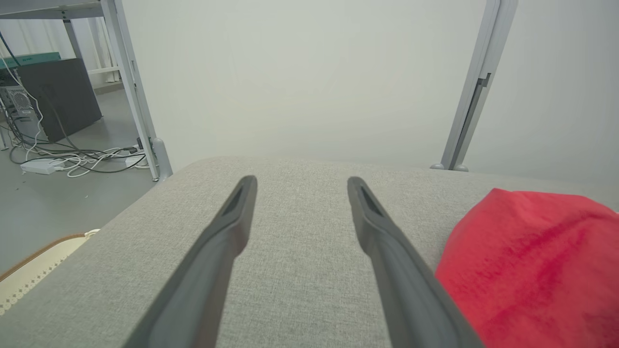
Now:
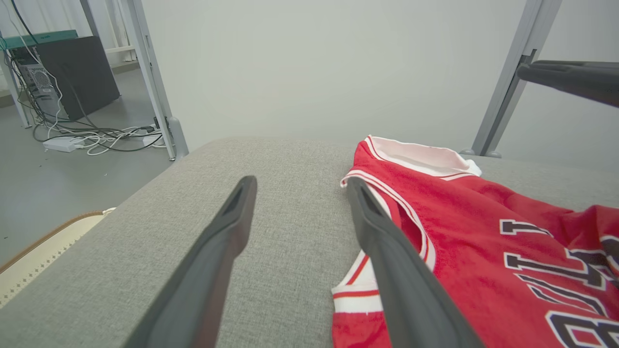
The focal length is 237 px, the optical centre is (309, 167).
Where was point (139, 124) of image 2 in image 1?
[121, 145]
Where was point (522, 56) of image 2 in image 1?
[479, 79]
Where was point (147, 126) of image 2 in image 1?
[129, 147]
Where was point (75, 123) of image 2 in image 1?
[54, 145]
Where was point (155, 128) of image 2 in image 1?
[138, 149]
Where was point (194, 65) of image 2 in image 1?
[179, 88]
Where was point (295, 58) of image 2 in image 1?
[276, 82]
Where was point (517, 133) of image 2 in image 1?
[480, 147]
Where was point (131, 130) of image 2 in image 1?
[113, 151]
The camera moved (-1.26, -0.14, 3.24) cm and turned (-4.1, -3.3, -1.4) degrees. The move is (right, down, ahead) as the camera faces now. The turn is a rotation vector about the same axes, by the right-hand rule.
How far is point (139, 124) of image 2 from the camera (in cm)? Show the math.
Same point in image 1: (121, 145)
Lens distortion: small
Without the rotation = (121, 145) rotated by (4.1, 3.3, 1.4) degrees = (141, 125)
Parallax in x = 141 - 139 = 2 px, too small to triangulate
Depth by eye ≈ 133.5 cm
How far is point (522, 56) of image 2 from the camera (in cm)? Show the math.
Same point in image 1: (479, 79)
Lens distortion: too large to triangulate
Depth by eye ≈ 51.2 cm
